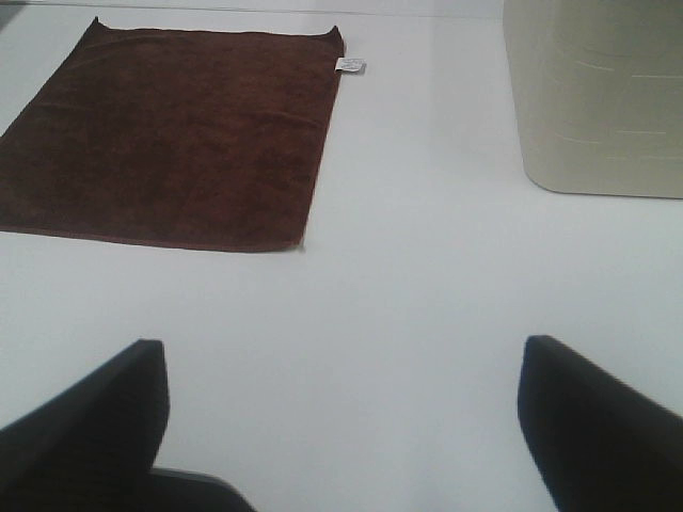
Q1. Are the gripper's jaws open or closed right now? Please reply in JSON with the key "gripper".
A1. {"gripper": "open"}

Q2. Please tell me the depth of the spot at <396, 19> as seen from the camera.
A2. Around 65.7 centimeters.

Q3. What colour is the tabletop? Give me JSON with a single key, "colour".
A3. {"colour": "white"}

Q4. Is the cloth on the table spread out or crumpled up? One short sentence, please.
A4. The cloth is spread out flat on the table.

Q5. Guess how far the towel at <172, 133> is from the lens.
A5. Depth: 53.1 centimeters.

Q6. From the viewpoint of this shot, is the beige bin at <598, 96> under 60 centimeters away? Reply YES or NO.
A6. YES

